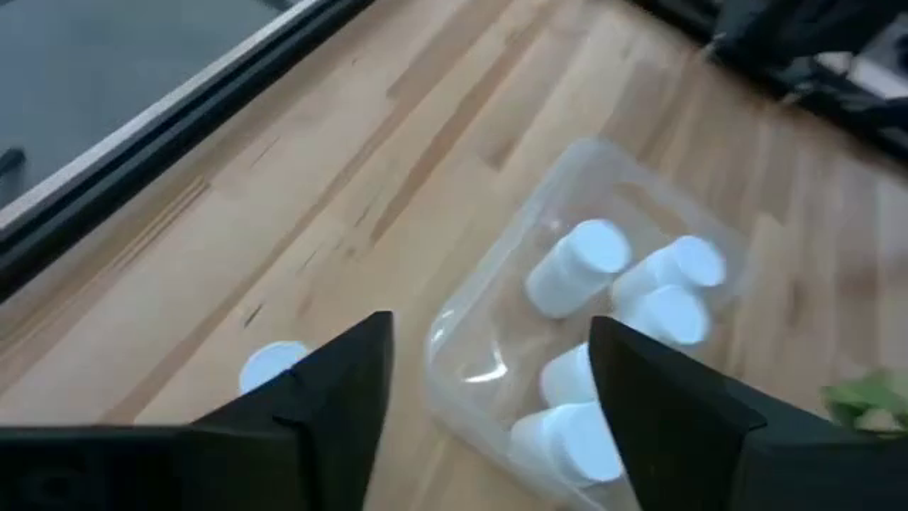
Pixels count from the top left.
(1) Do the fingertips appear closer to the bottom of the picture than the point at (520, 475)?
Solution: No.
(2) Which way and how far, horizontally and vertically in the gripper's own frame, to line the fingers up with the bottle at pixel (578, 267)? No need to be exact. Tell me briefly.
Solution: It's 59mm to the right and 40mm down.
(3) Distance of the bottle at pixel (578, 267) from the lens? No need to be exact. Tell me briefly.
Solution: Its depth is about 266mm.
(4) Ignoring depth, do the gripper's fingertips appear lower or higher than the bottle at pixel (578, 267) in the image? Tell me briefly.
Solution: The gripper's fingertips are lower in the image.
